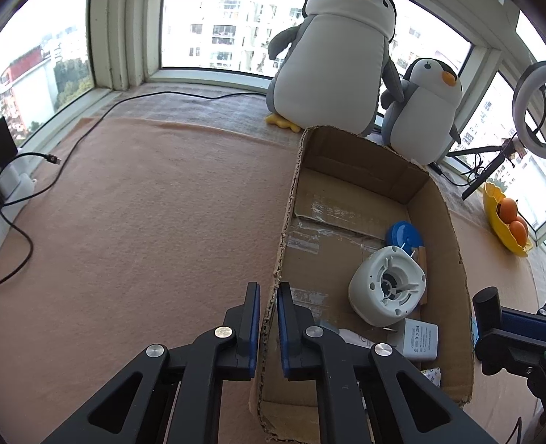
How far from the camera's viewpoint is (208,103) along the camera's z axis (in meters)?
0.336

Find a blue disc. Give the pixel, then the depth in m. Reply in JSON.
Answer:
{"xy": [405, 235], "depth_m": 0.205}

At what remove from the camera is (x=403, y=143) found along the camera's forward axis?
1.057 feet

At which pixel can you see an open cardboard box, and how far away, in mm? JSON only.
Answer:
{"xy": [450, 226], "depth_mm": 175}

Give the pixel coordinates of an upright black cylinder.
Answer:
(486, 305)

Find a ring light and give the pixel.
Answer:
[537,110]

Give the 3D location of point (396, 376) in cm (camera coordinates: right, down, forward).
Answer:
(4.1, 5.0, 5.1)

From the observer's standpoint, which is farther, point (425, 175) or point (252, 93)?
point (252, 93)

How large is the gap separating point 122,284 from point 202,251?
0.074 m

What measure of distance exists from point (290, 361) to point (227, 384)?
93 millimetres

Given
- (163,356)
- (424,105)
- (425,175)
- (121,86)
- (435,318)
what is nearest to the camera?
(163,356)

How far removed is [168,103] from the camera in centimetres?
32.0

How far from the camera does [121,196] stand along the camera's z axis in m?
0.192

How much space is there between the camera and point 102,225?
16.9 centimetres

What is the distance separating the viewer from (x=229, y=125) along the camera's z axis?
299 mm

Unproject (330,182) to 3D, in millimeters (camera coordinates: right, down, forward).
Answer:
(66, -46, 251)

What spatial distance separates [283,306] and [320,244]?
113 mm

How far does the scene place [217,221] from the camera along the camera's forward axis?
0.198 m

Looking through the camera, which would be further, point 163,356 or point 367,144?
point 367,144

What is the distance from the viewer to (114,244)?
6.36 inches

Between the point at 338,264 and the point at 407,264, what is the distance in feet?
0.209

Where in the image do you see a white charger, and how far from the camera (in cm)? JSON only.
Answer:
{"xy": [419, 338], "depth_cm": 13.3}
